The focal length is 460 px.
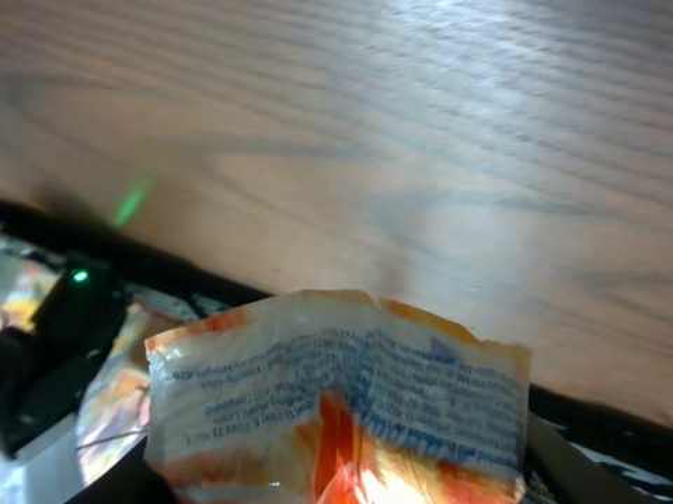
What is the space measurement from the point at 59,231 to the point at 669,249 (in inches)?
17.40

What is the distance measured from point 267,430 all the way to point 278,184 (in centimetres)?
16.4

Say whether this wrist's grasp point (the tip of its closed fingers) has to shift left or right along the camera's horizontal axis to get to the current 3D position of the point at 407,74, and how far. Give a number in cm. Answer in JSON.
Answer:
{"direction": "right", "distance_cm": 2.3}

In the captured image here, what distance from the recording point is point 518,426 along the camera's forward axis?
0.230 ft

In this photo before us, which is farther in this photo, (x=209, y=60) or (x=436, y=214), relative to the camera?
(x=436, y=214)

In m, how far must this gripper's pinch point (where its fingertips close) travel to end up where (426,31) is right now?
0.10

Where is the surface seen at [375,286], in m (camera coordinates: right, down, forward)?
(0.023, 0.021, 0.279)

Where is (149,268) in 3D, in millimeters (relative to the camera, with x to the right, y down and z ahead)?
(-163, 14, 393)

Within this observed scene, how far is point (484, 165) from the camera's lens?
0.525 ft

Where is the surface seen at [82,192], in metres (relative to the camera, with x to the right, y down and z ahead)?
(-0.183, -0.043, 0.324)

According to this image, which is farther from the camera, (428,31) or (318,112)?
(318,112)

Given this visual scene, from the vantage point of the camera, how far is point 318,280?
303 millimetres

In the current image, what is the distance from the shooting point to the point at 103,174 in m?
0.28

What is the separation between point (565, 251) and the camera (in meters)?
0.18

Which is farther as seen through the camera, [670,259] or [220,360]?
[670,259]

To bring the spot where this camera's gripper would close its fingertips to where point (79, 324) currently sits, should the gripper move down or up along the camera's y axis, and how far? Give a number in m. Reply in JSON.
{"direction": "down", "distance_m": 0.027}

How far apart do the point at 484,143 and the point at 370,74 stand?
0.04 meters

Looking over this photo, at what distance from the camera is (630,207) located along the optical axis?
15.2cm

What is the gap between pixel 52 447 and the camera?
363 millimetres

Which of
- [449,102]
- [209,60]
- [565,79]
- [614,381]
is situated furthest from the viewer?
[614,381]

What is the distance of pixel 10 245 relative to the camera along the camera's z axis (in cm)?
42.9

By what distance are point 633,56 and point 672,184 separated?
4.9 cm

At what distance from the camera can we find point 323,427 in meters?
0.07

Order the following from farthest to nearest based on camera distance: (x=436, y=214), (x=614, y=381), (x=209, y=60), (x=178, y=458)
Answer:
(x=614, y=381) → (x=436, y=214) → (x=209, y=60) → (x=178, y=458)

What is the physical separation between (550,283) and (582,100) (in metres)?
0.10

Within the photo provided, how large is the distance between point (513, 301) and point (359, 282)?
0.298ft

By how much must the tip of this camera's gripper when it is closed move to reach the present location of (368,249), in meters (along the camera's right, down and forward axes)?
(0.018, -0.036, 0.147)
